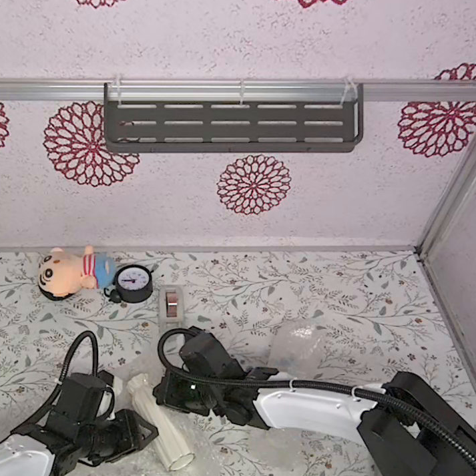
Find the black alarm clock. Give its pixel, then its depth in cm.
(132, 283), 113.7 cm
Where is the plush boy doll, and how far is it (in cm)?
(61, 275), 108.3 cm
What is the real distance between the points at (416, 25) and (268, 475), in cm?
83.9
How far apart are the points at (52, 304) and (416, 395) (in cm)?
80.7
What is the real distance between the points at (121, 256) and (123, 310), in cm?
16.9
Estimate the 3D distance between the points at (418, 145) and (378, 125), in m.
0.116
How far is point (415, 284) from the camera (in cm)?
117.8
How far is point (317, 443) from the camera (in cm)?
92.2
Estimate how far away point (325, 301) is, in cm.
114.1
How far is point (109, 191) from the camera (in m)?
1.154
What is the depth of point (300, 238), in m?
1.267
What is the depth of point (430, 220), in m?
1.213
